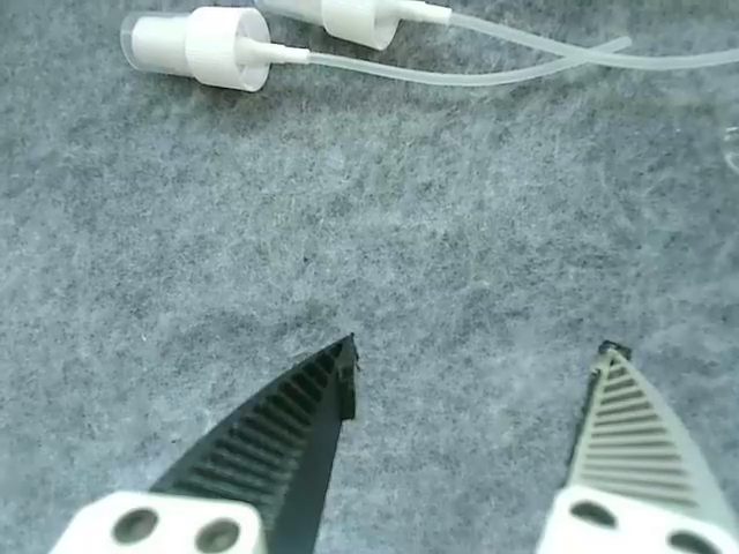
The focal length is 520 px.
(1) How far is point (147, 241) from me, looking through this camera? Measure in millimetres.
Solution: 174
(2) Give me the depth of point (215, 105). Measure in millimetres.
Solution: 169
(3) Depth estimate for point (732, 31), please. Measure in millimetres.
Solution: 136
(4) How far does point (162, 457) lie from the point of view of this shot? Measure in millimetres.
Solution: 171
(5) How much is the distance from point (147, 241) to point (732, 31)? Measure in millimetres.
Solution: 182
